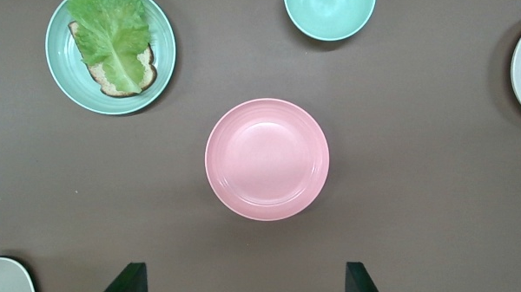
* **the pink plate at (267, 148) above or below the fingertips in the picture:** above
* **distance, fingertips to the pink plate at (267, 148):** 16 in
